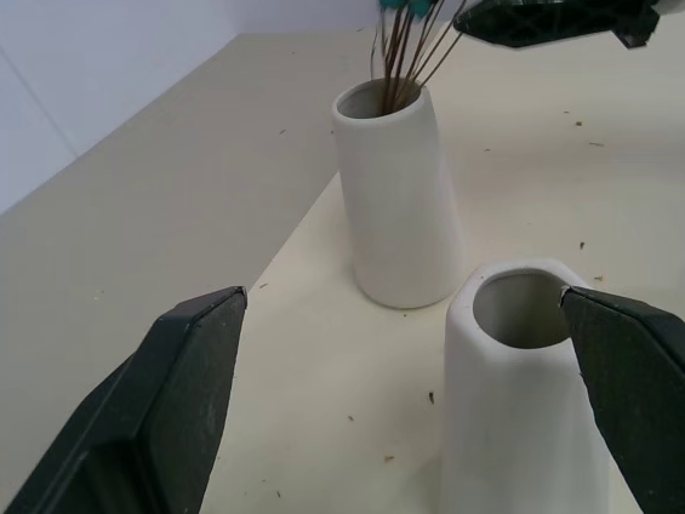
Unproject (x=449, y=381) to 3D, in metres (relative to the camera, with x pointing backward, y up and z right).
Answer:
(-0.159, -0.042, 0.036)

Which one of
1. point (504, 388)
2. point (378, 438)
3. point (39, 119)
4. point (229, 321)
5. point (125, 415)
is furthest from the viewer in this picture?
point (39, 119)

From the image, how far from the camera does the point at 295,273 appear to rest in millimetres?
359

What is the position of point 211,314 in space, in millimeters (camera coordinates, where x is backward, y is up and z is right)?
(-83, -10, -23)

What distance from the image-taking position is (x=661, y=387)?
69 millimetres

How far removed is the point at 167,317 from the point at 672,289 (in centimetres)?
30.0

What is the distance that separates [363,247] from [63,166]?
18.41 inches

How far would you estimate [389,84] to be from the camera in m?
0.259

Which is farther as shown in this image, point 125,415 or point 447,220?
point 447,220

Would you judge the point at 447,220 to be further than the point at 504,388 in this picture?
Yes

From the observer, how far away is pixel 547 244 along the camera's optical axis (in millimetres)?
323

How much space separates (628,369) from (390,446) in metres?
0.187

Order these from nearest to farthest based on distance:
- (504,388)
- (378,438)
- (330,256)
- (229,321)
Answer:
(229,321)
(504,388)
(378,438)
(330,256)

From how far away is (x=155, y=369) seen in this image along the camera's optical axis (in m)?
0.067

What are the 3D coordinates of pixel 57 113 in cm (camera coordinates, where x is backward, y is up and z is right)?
(-57.1, 17.0, -33.6)

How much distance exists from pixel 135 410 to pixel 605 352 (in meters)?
0.079

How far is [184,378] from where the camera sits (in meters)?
0.070

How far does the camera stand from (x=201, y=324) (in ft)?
0.257

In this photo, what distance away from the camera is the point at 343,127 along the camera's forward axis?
0.847ft

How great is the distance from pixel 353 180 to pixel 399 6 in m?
0.097

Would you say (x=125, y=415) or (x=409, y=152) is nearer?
(x=125, y=415)

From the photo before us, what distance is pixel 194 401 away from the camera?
0.240 ft
